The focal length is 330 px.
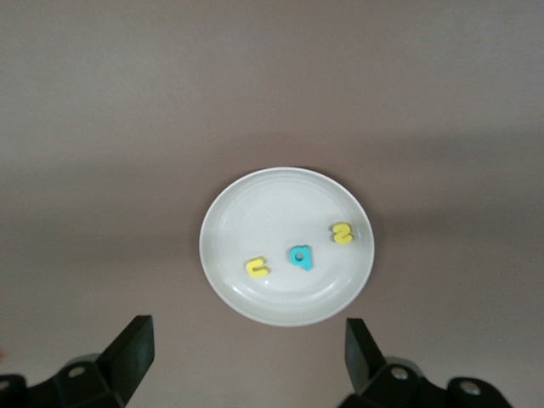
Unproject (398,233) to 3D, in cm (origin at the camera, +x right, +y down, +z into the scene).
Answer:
(14.5, 3.3, 38.2)

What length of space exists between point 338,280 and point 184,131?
24.9 cm

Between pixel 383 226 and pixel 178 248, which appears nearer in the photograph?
pixel 383 226

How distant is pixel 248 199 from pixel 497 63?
28.8 cm

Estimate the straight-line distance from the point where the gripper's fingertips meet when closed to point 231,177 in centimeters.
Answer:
23.4

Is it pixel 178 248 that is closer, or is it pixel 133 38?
pixel 133 38

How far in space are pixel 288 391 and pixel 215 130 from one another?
0.375 metres

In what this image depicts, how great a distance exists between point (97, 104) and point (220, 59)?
148 millimetres

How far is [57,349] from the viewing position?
18.74 inches

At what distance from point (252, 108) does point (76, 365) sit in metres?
0.292

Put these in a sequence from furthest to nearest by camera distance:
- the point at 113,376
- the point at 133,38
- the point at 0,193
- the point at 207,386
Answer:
the point at 207,386, the point at 0,193, the point at 133,38, the point at 113,376

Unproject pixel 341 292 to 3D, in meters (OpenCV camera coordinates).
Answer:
(0.081, 0.105, 0.395)

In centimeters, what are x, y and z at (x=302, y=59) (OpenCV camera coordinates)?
(2.8, -14.8, 33.2)

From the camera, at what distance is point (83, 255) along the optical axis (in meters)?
0.422

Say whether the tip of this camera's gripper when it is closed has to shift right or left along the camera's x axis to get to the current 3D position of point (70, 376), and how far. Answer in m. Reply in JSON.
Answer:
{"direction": "left", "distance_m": 0.053}

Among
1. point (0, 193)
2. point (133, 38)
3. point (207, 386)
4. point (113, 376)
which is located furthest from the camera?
point (207, 386)

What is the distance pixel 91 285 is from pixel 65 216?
0.324ft

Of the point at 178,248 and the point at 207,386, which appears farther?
the point at 207,386

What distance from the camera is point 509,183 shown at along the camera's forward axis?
0.355m

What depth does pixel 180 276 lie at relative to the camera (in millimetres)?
422

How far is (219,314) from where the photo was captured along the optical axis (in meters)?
0.435

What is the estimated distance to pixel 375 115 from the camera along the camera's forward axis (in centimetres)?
34.4

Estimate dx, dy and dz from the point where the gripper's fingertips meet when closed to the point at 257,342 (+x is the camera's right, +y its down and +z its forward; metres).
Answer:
(-0.012, 0.127, 0.282)

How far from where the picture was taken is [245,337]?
1.458 ft

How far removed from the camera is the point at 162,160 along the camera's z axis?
37.6cm

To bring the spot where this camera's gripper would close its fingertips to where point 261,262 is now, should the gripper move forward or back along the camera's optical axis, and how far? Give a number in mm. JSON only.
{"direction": "forward", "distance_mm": 234}

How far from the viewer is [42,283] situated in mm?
441
